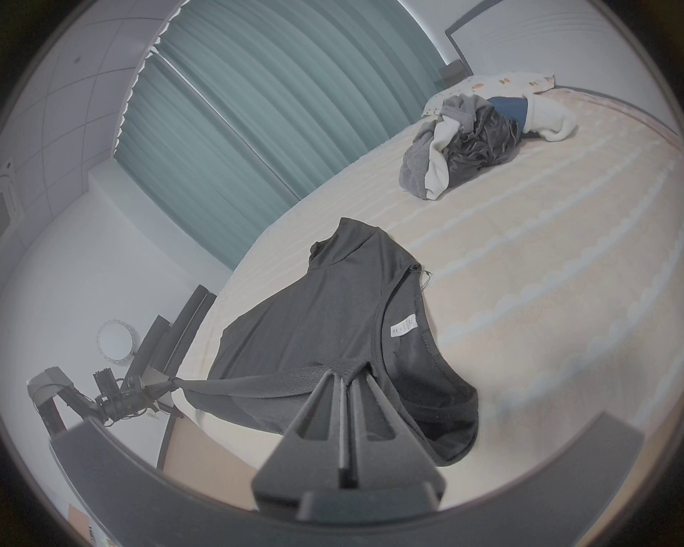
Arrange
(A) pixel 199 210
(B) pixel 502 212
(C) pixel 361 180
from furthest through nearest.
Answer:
(A) pixel 199 210 > (C) pixel 361 180 > (B) pixel 502 212

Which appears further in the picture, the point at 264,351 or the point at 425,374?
the point at 264,351

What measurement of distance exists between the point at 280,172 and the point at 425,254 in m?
1.724

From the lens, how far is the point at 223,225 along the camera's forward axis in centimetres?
201.6

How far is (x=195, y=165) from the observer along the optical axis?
4.834ft

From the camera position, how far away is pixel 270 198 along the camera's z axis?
173.7 centimetres

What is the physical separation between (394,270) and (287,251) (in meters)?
0.496

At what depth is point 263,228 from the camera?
79.28 inches

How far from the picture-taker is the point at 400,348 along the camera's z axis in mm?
178

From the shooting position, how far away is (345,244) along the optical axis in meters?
0.388

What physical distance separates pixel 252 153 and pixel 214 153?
0.449 metres

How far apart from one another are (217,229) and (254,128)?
1.349m

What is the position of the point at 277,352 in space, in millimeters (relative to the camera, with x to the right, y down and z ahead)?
(-115, 140, 305)

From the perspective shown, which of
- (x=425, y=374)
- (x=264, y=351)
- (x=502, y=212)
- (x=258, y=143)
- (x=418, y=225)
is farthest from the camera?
(x=258, y=143)

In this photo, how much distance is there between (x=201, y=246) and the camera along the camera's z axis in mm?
2276

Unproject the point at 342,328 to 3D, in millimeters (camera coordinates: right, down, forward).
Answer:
(0, 75, 252)

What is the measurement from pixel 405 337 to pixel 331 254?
25.8 cm

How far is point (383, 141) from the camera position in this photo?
4.203ft

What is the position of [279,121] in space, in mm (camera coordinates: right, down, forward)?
(-516, -1257, 1221)

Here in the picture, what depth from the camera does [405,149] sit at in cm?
62.5

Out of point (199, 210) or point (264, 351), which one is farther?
point (199, 210)

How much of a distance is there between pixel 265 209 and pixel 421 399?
206.9 centimetres
